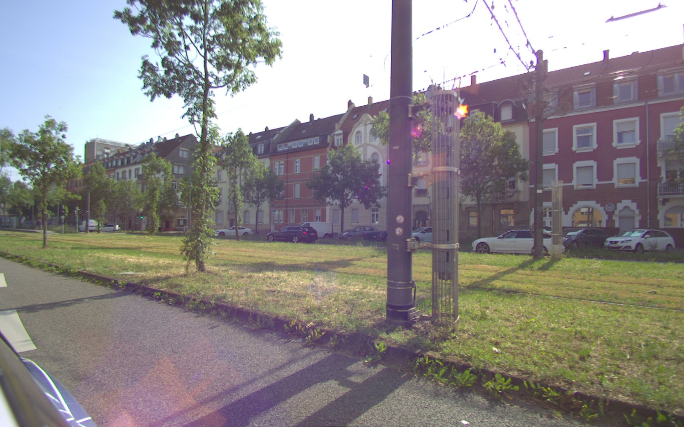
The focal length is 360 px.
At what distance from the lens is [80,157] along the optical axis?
18300 millimetres

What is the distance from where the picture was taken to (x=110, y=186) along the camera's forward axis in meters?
42.6

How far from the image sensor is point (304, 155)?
5000 centimetres

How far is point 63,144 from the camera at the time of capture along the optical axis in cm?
1734

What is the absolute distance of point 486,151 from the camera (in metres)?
28.8

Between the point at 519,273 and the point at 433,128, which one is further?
the point at 519,273

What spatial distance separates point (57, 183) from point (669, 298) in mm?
22629

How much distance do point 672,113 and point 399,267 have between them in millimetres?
29193

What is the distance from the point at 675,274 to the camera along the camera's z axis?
32.4 ft

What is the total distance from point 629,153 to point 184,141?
3057 inches

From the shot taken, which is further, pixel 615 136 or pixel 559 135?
pixel 559 135

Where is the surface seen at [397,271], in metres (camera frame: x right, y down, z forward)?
(1.75, 1.67, 10.25)

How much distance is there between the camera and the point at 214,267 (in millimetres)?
10737

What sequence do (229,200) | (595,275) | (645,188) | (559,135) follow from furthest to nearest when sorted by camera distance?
(229,200) → (559,135) → (645,188) → (595,275)

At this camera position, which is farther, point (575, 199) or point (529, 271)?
point (575, 199)

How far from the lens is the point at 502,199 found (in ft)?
108

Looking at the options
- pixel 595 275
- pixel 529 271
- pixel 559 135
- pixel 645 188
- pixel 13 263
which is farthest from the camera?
pixel 559 135

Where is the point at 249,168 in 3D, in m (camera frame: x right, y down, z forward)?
(-6.12, -2.95, 24.82)

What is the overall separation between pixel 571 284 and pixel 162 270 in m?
10.5

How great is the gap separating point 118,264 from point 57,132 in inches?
404

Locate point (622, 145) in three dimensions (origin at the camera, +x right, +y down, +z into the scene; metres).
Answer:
(23.02, -5.26, 28.63)

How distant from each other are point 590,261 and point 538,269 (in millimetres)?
3320

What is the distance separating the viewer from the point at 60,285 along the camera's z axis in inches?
327
